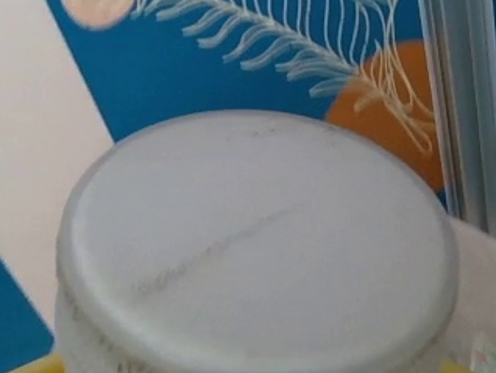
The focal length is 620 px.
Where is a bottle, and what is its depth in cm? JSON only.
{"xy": [258, 264], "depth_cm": 5.7}
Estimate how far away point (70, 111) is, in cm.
44.4
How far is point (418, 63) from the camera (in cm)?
48.5
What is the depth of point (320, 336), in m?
0.051
